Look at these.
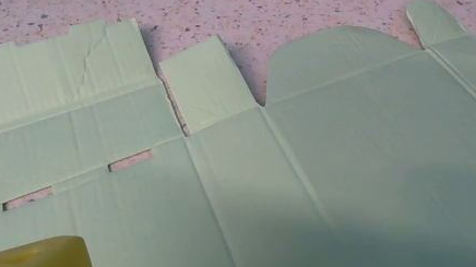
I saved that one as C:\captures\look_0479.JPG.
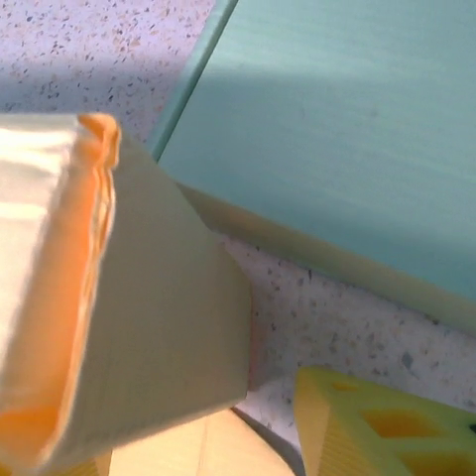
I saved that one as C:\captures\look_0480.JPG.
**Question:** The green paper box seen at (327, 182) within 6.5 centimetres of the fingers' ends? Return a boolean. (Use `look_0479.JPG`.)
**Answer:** False

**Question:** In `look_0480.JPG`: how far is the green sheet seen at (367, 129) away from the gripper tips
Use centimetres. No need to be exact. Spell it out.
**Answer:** Seven centimetres

